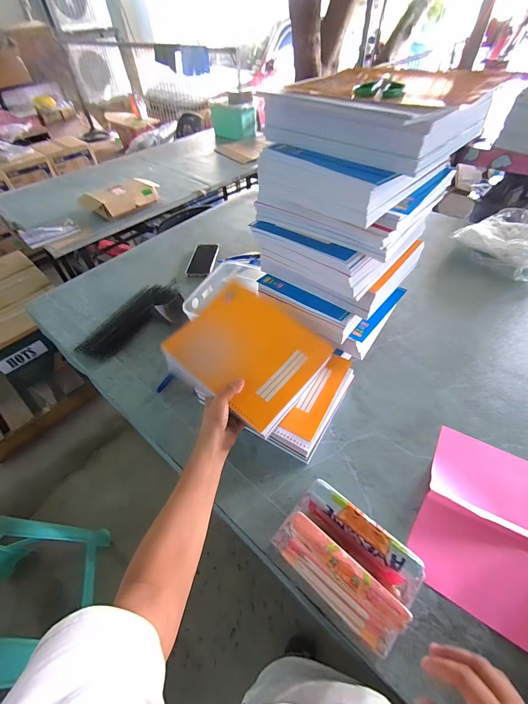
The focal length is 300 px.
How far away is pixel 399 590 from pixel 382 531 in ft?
0.364

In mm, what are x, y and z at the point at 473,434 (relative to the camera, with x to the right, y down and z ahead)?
(392, 155, 571)

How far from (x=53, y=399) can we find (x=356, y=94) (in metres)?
1.943

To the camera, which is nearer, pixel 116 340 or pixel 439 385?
pixel 439 385

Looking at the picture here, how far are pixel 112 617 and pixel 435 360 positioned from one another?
70.4 centimetres

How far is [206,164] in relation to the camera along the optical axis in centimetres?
219.0

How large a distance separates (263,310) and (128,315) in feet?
1.343

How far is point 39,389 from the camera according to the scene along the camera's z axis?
164.3 cm

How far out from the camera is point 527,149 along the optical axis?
1530 mm

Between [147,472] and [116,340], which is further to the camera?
[147,472]

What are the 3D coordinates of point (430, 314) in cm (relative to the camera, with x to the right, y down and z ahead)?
(42.8, -9.7, 78.4)

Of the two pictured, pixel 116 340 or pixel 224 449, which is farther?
pixel 116 340

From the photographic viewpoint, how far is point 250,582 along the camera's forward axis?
45.42 inches

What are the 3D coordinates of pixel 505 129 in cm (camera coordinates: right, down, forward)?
(126.8, -116.9, 159.9)

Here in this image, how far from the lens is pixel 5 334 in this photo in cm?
148.2

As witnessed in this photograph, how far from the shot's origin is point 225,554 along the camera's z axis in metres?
1.249

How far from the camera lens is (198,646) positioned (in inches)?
42.84

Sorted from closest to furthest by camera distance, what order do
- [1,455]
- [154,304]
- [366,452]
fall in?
[366,452] < [154,304] < [1,455]

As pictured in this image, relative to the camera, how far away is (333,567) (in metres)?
0.357

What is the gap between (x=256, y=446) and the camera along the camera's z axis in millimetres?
560

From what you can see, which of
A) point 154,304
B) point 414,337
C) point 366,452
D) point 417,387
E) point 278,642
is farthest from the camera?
point 278,642

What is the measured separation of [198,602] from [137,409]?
38.23 inches

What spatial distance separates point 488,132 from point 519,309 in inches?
59.21
